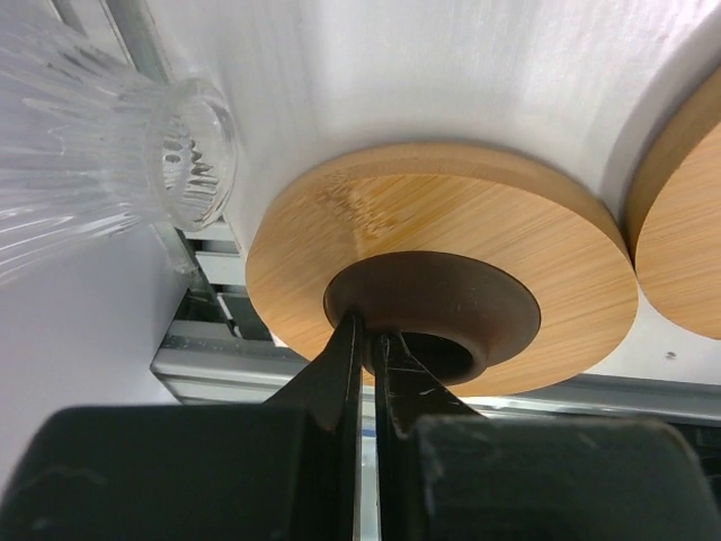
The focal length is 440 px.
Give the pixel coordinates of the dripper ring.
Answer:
(90, 169)

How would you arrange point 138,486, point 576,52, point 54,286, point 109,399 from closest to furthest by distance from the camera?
point 138,486 < point 576,52 < point 54,286 < point 109,399

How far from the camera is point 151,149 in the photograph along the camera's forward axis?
90 mm

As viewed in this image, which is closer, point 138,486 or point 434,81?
point 138,486

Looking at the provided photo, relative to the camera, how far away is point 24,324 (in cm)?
15.4

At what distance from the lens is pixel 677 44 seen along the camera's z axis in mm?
82

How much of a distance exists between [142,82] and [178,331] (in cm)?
17.1

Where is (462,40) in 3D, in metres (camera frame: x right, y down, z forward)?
(0.019, -0.045, 0.086)

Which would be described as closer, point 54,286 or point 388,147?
point 388,147

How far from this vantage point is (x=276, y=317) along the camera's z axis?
6.02 inches

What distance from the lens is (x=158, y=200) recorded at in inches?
3.65

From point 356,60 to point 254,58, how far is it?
0.022 metres

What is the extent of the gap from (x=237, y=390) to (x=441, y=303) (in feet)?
0.538

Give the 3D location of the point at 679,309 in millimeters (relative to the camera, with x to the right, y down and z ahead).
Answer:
(88, 11, 123)

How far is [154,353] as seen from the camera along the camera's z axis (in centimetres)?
23.3

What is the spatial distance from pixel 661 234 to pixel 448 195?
5.1 cm

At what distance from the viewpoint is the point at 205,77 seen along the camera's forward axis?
0.325 feet

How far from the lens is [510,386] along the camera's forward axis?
0.161 metres
